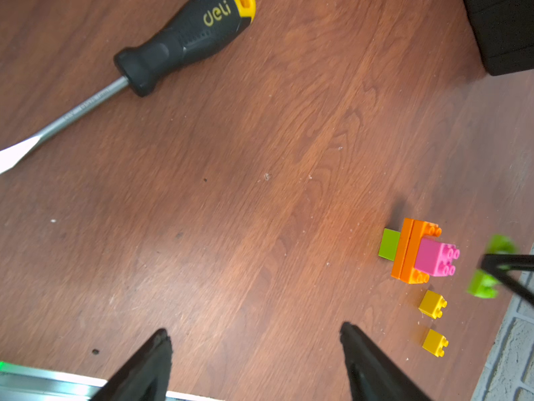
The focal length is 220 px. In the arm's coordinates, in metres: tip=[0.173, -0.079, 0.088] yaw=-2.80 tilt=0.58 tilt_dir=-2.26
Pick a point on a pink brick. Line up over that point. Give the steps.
Pink brick: pixel (436, 254)
Spot straight below the gripper: (204, 256)
Offset right in the image ≈ 0.223 m
Offset up in the image ≈ -0.023 m
Image right, in the arm's axes = (cos(yaw), sin(yaw)) = (cos(-2.80), sin(-2.80)) = (-0.942, -0.335)
Image up, in the arm's axes = (-sin(yaw), cos(yaw)) = (0.335, -0.942)
Move = offset right * image right + offset up * image up = 0.223 * (-0.942, -0.335) + (-0.023) * (0.335, -0.942) = (-0.218, -0.053) m
Target = tip + move = (0.173, -0.079) + (-0.218, -0.053) = (-0.045, -0.132) m
Length of the move = sqrt((-0.218)^2 + (-0.053)^2) = 0.224 m
Lined up before the move (within 0.02 m)? 0.224 >= 0.02, so no
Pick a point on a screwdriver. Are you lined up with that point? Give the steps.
Screwdriver: pixel (207, 22)
Spot straight below the gripper: (204, 256)
Offset right in the image ≈ 0.002 m
Offset up in the image ≈ 0.136 m
Image right, in the arm's axes = (cos(yaw), sin(yaw)) = (cos(-2.80), sin(-2.80)) = (-0.942, -0.335)
Image up, in the arm's axes = (-sin(yaw), cos(yaw)) = (0.335, -0.942)
Move = offset right * image right + offset up * image up = 0.002 * (-0.942, -0.335) + 0.136 * (0.335, -0.942) = (0.044, -0.129) m
Target = tip + move = (0.173, -0.079) + (0.044, -0.129) = (0.217, -0.208) m
Length of the move = sqrt(0.044^2 + (-0.129)^2) = 0.136 m
Lined up (within 0.02 m)? 0.136 >= 0.02, so no
